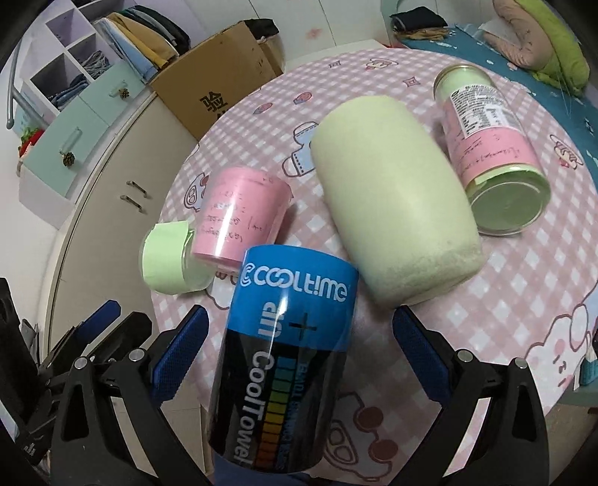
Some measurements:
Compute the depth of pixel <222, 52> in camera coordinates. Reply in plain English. Depth: 625 millimeters.
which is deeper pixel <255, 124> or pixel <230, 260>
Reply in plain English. The farther one is pixel <255, 124>.
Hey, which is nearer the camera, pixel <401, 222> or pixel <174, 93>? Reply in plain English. Looks like pixel <401, 222>.
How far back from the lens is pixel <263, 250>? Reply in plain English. It's roughly 101 millimeters from the lens.
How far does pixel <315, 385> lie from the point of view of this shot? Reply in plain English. Somewhere near 82 millimeters.
